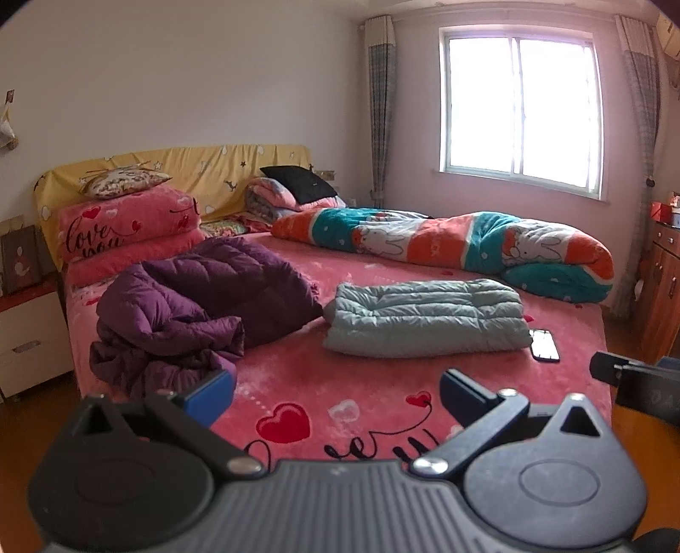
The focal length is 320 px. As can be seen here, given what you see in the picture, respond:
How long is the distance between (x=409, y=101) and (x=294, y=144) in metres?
1.020

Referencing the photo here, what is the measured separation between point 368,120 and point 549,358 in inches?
95.83

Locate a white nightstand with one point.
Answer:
[30,336]

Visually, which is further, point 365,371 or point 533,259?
point 533,259

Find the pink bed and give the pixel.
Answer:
[340, 383]

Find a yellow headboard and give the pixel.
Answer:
(191, 170)

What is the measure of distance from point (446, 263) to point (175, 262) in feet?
2.860

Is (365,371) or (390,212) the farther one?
(390,212)

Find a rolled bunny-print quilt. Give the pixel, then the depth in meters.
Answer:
(446, 243), 1.080 meters

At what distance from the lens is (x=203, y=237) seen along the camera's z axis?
4.212 ft

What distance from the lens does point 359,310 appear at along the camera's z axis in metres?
0.631

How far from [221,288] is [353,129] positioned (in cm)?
228.9

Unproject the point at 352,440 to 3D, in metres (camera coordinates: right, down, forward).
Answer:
(0.016, 0.195, 0.403)

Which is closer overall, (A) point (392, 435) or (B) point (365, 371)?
(A) point (392, 435)

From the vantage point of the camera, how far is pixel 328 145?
2.276 metres

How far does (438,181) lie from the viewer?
90.34 inches

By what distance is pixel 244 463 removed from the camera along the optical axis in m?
0.061

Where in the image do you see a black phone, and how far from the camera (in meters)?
(544, 346), 0.581 meters

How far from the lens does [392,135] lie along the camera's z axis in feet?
7.754

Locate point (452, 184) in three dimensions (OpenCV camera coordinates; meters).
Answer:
(0.867, -0.878, 2.234)

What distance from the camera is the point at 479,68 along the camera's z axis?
5.752ft

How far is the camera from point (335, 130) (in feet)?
7.436
